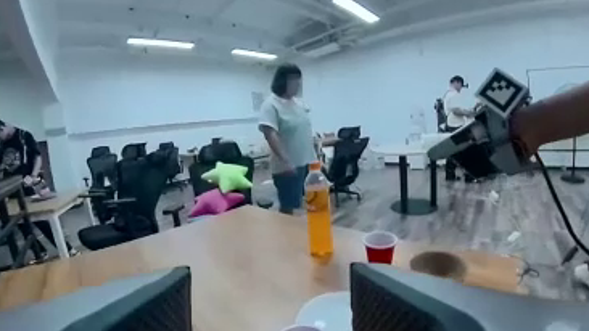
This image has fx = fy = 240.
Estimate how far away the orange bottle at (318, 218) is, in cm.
63.7
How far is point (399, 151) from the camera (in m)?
2.37
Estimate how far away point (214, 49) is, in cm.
564.4
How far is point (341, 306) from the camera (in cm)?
40.1
